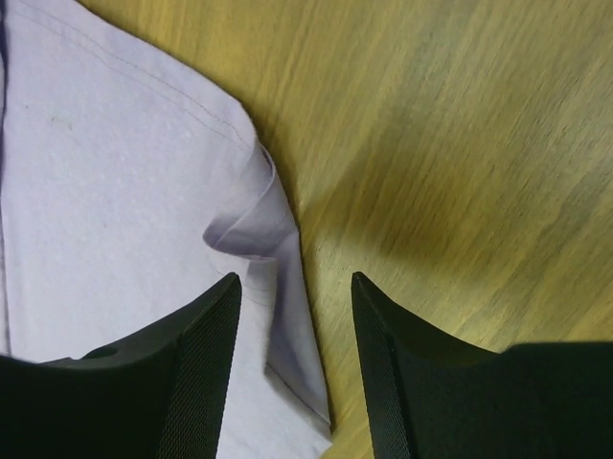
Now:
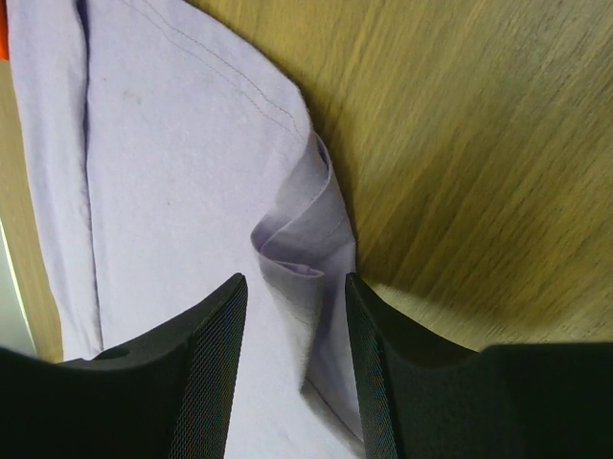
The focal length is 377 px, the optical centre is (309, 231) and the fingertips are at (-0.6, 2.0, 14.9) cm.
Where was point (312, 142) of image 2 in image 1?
[257, 146]
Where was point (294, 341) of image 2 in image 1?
[254, 325]
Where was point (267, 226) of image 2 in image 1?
[217, 227]
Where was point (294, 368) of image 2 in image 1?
[256, 350]
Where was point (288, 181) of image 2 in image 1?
[238, 182]
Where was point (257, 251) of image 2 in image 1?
[211, 249]
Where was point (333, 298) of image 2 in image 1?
[285, 283]
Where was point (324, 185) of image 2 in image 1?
[269, 181]
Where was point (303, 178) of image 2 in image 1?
[252, 177]
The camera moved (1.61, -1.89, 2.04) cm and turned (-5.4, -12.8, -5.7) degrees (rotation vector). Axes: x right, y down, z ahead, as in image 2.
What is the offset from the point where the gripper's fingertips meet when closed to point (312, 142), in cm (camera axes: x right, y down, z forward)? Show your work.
Match in image 1: (257, 146)
Lens distortion: small
With the camera's turn undone = (257, 146) rotated by (5.4, 12.8, 5.7) degrees = (352, 107)
Parallax in x = 352 − 312 = 40 px
Pixels from centre = 352 − 309 = 43 px
Depth = (focal length × move right − pixels from centre × move ahead) ÷ parallax = (377 × 1.61 − 43 × 2.04) ÷ 40 = (606.97 − 87.72) ÷ 40 = 519.25 ÷ 40 = 13.0 cm
Right of the camera = (x − centre x) × depth ÷ focal length = (312 − 309) × 13.0 ÷ 377 = 0.1 cm
Down from the camera = (y − centre y) × depth ÷ focal length = (142 − 231) × 13.0 ÷ 377 = -3.1 cm
From the fingertips = (right, down, depth) − fingertips = (0.1, -3.1, 13.0) − (-0.6, 2.0, 14.9) = (0.7, -5.1, -1.9) cm
If I closed now, would that point be between the fingertips? no
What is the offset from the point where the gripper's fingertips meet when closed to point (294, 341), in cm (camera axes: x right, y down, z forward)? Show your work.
Match in image 1: (254, 325)
Lens distortion: small
With the camera's turn undone = (254, 325) rotated by (5.4, 12.8, 5.7) degrees = (332, 286)
Parallax in y = 286 − 341 = -55 px
Pixels from centre = 286 − 231 = 55 px
Depth = (focal length × move down − pixels from centre × move ahead) ÷ parallax = (377 × (-1.89) − 55 × 2.04) ÷ (-55) = (-712.53 − 112.2) ÷ (-55) = -824.73 ÷ (-55) = 15.0 cm
Right of the camera = (x − centre x) × depth ÷ focal length = (294 − 309) × 15.0 ÷ 377 = -0.6 cm
Down from the camera = (y − centre y) × depth ÷ focal length = (341 − 231) × 15.0 ÷ 377 = 4.4 cm
From the fingertips = (right, down, depth) − fingertips = (-0.6, 4.4, 15.0) − (-0.6, 2.0, 14.9) = (0.0, 2.4, 0.1) cm
If I closed now, would that point be between the fingertips? maybe
